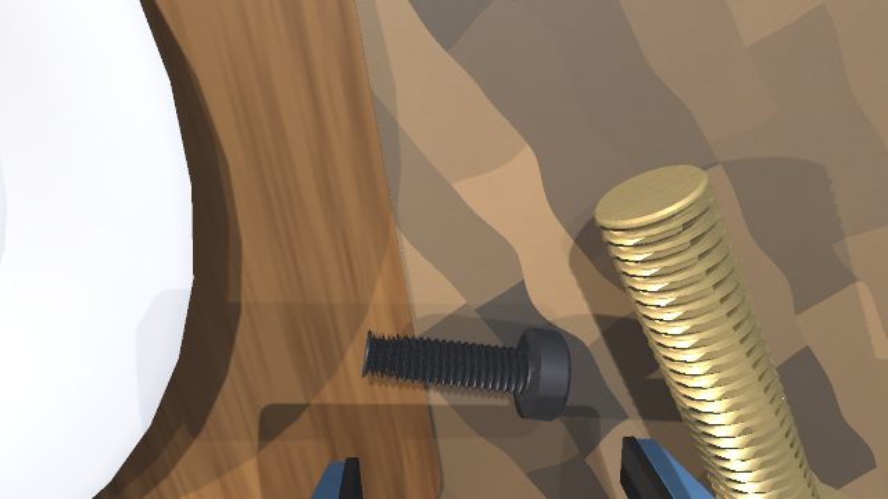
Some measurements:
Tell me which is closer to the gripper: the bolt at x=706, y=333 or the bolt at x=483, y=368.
The bolt at x=483, y=368

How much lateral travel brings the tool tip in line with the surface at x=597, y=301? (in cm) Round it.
Right by 3 cm

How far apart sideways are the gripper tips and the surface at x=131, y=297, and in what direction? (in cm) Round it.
Left by 6 cm

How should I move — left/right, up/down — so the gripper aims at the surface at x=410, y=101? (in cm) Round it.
Left by 1 cm, up by 6 cm

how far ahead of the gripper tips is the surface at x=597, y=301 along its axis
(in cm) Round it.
3 cm

